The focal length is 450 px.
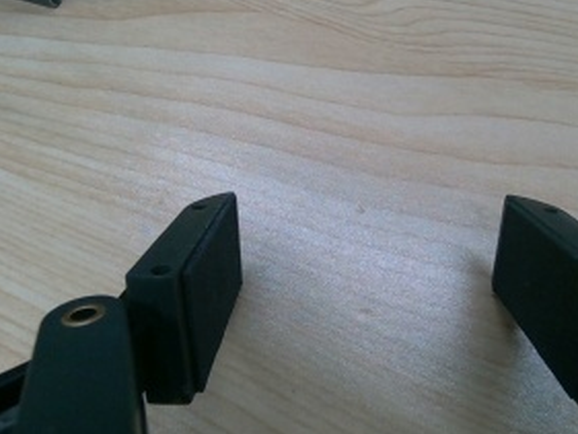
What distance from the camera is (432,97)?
13.2 centimetres

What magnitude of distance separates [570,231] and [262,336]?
67mm

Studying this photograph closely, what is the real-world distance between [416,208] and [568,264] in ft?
0.16

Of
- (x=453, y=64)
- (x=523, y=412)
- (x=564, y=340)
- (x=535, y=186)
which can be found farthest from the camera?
(x=453, y=64)

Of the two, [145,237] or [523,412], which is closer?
[523,412]

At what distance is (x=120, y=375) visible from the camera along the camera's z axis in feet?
0.18

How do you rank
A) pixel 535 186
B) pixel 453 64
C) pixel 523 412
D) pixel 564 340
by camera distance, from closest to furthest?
1. pixel 564 340
2. pixel 523 412
3. pixel 535 186
4. pixel 453 64

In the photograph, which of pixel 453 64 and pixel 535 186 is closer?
pixel 535 186

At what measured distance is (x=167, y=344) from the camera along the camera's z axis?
0.227 ft

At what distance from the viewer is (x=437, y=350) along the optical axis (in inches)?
3.86

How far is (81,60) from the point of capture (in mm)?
150

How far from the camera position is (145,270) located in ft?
0.22

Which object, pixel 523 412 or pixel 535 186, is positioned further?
pixel 535 186

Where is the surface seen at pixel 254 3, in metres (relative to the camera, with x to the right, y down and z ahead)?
(-0.012, -0.075, 0.158)

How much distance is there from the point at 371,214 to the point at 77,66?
106 millimetres

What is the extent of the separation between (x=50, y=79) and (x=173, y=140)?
4.9 centimetres

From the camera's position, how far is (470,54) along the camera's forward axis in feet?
0.46

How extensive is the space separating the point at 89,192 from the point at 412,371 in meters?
0.09

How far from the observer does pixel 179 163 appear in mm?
127

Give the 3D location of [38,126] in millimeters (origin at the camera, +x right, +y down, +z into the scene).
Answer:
(-73, -27, 137)

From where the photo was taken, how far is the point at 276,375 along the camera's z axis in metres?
0.10

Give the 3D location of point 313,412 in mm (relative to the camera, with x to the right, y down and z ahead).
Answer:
(5, 41, 95)

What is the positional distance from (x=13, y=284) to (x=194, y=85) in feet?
0.24
